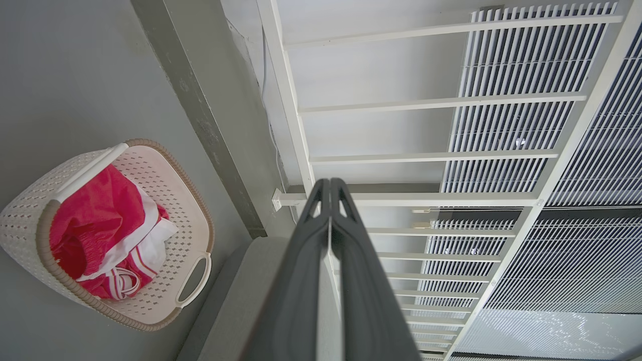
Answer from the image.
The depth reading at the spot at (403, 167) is 111cm.
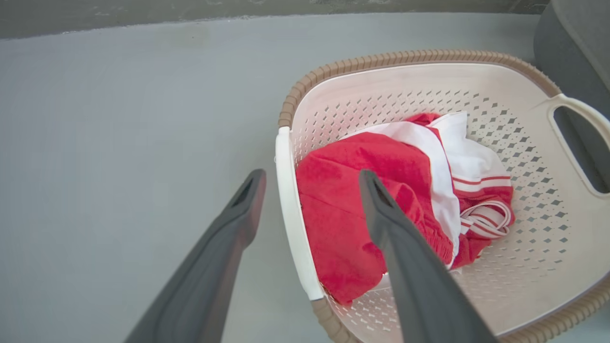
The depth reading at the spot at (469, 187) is 26cm.
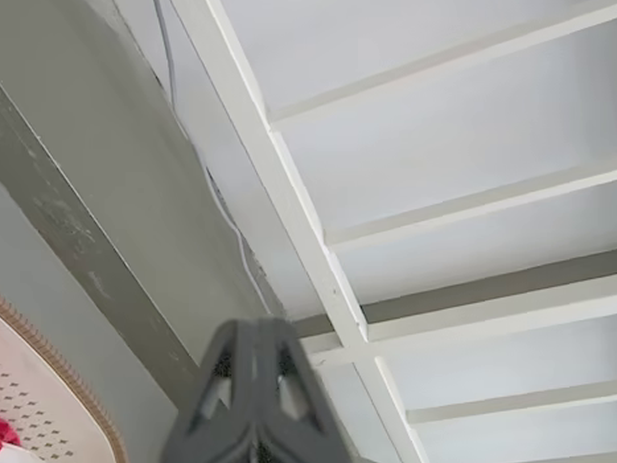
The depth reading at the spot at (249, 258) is 109cm.
